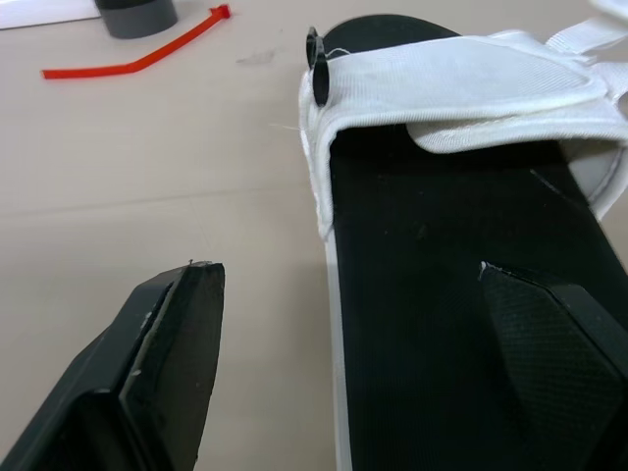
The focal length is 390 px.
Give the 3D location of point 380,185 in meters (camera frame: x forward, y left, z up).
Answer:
(0.135, -0.023, 0.018)

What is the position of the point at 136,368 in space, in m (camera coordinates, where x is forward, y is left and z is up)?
(0.056, 0.026, -0.019)

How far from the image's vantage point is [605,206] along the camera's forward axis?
5.13 inches

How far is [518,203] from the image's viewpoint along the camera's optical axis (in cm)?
12.8

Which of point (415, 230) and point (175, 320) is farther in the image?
point (415, 230)

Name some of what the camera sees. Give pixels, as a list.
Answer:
- sandal (443, 254)
- red tie (84, 71)

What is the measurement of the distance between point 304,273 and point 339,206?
0.090 ft

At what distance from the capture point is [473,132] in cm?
12.7

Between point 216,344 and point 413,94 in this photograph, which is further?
point 413,94

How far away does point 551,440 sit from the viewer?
7.0 centimetres

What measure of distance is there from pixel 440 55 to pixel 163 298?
14.2 centimetres

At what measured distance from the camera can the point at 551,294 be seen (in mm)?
72

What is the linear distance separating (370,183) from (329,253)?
31 millimetres

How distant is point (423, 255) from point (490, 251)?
21 millimetres

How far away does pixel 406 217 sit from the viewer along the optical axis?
12.7 cm

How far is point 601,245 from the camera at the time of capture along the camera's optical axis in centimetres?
12.2

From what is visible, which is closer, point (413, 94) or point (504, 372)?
point (504, 372)

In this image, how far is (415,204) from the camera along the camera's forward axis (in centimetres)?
13.0
